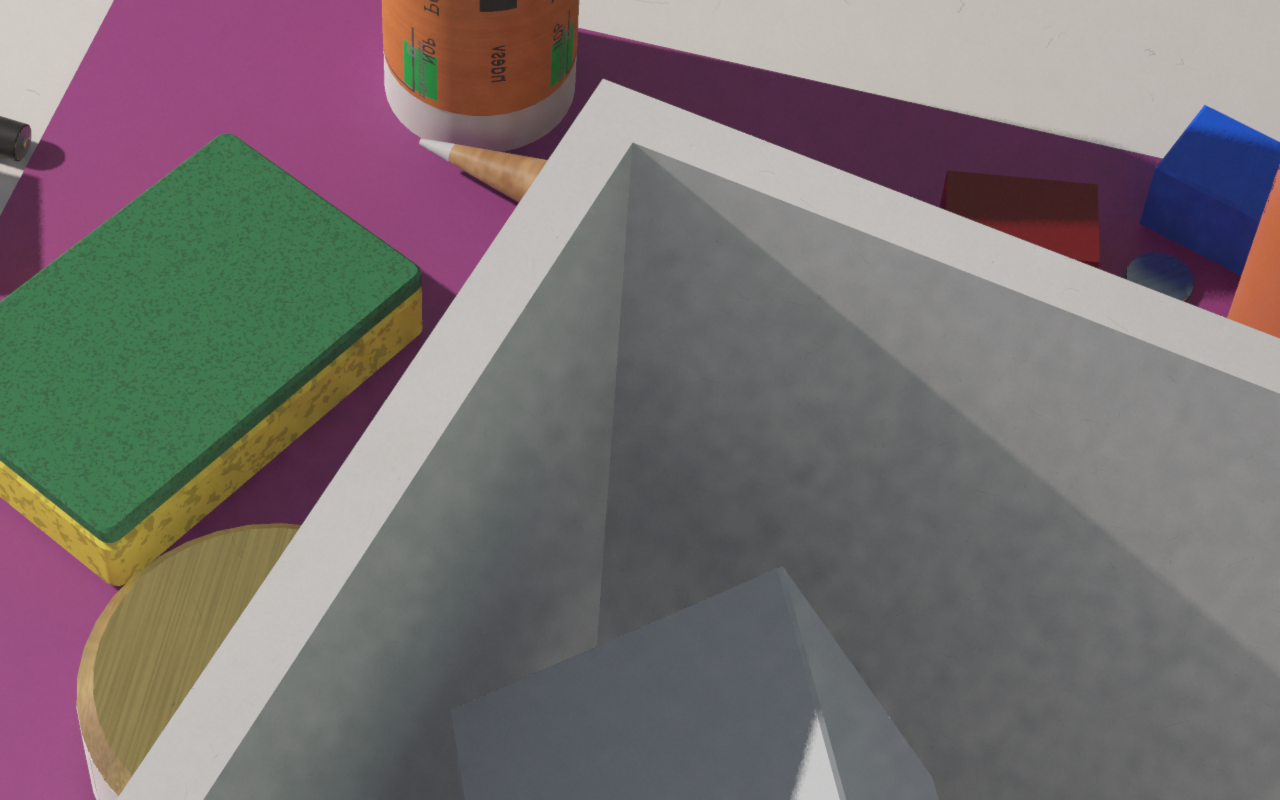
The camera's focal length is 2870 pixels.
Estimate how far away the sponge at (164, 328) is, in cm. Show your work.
True size: about 7.5 cm
Endpoints: (86, 236), (274, 457)
Size in pixels = sqrt((274 - 86)^2 + (457 - 236)^2) = 290 px
Distance = focal length * true size / size in pixels = 2870 * 7.5 / 290 = 74.2 cm
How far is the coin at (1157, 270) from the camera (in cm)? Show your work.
True size: about 1.7 cm
Endpoints: (1132, 261), (1193, 284)
Size in pixels = sqrt((1193 - 1132)^2 + (284 - 261)^2) = 65 px
Distance = focal length * true size / size in pixels = 2870 * 1.7 / 65 = 75.1 cm
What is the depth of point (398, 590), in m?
0.460
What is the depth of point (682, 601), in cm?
58.8
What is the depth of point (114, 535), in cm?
67.0
